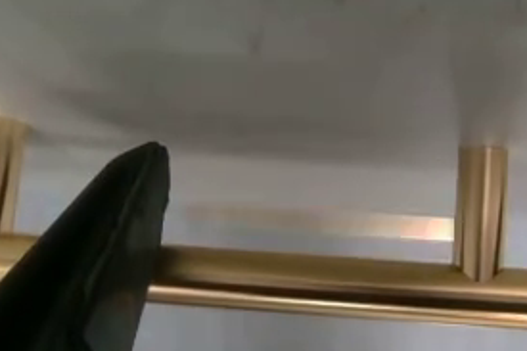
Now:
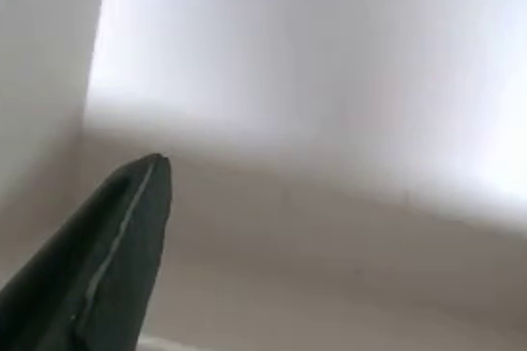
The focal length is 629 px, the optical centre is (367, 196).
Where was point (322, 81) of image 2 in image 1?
out of view
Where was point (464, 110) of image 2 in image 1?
out of view
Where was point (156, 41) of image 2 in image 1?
out of view
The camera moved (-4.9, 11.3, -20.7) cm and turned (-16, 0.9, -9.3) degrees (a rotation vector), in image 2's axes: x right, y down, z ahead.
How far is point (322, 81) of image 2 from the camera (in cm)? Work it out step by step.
Same point in image 1: out of view, so can't triangulate
Depth ≈ 37.6 cm
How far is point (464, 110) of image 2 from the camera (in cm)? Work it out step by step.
Same point in image 1: out of view, so can't triangulate
Depth ≈ 38.1 cm
